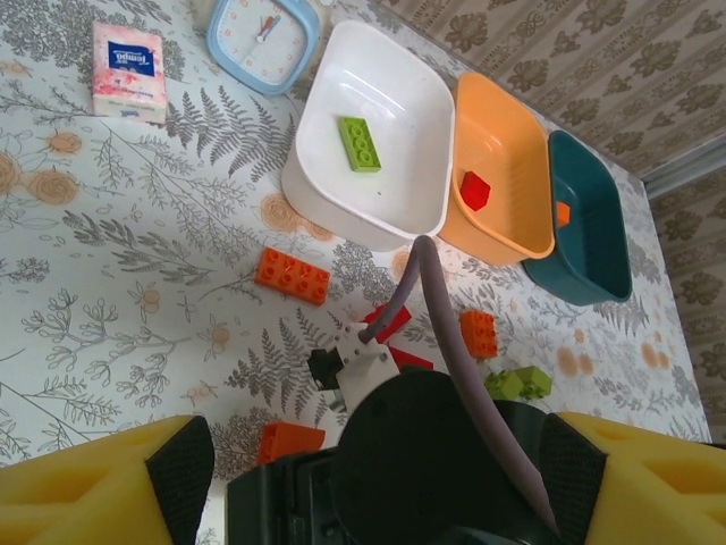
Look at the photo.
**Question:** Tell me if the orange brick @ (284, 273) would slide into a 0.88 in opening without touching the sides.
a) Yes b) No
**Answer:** b

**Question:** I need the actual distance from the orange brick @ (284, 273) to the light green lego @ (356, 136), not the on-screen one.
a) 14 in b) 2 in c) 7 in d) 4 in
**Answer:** c

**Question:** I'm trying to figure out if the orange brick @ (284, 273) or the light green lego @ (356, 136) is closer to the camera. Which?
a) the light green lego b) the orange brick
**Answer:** b

